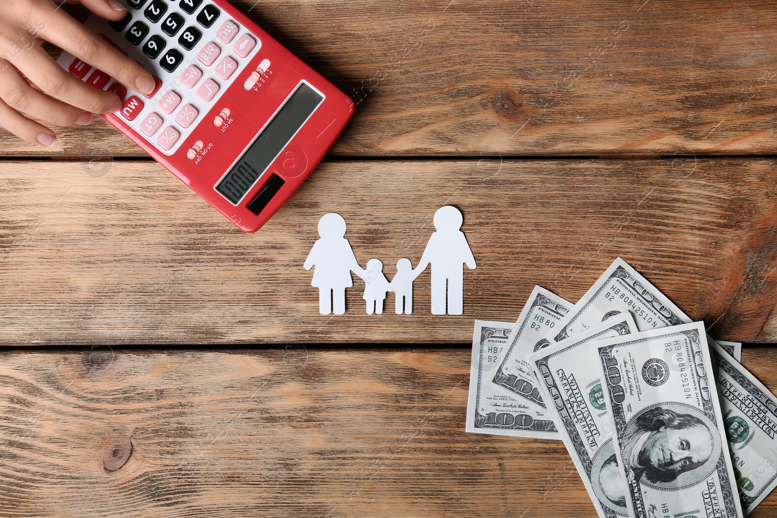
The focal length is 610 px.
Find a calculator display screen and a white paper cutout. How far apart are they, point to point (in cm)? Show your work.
Calculator display screen: at (269, 143), depth: about 35.3 cm
White paper cutout: at (375, 279), depth: about 37.8 cm
Difference in the image plane: about 10.0 cm
Depth difference = 37.8 - 35.3 = 2.5 cm
Distance = sqrt(difference in the image plane^2 + depth difference^2) = sqrt(10.0^2 + 2.5^2) = 10.3 cm
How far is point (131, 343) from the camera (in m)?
0.381
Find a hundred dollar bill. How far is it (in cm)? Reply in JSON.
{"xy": [529, 342], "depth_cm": 38.2}
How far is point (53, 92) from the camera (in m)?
0.335
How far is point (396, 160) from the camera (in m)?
0.376
